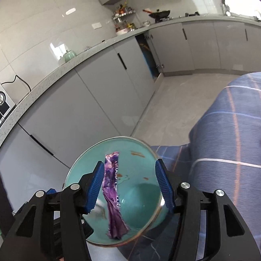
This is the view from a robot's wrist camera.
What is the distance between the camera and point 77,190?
It's roughly 7.0 cm from the lens.
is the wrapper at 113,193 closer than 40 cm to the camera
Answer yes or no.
yes
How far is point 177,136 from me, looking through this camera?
It's roughly 92.6 cm from the lens.
